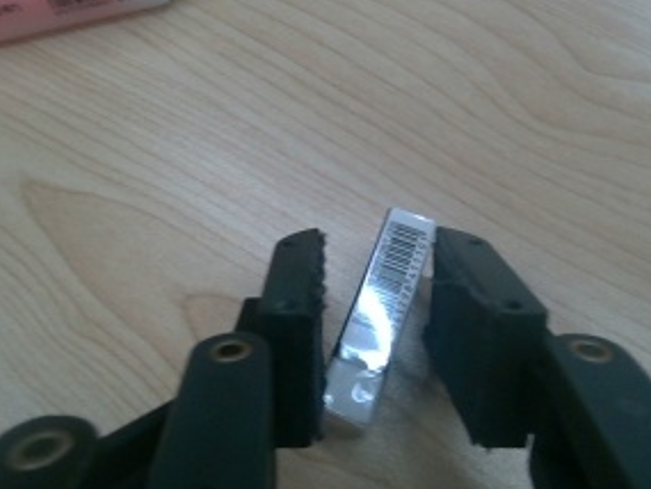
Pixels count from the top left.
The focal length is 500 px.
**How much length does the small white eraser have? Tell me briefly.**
I'd say 1.6 inches.

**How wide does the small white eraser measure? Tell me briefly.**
I'd estimate 0.4 inches.

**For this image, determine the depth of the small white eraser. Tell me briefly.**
The small white eraser sits about 3.8 inches away.

